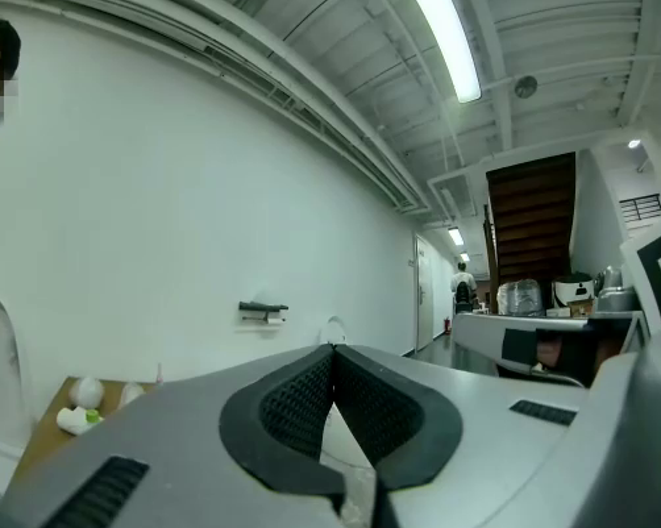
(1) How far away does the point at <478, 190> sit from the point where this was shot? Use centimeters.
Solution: 240.5 centimeters
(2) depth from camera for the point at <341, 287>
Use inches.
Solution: 73.8 inches
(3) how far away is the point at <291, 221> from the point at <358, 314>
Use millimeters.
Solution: 1167 millimeters
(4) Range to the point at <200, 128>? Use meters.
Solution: 0.992 meters
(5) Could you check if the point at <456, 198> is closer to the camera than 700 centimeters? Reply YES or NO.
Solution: YES
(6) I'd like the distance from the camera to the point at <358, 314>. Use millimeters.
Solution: 2038 millimeters
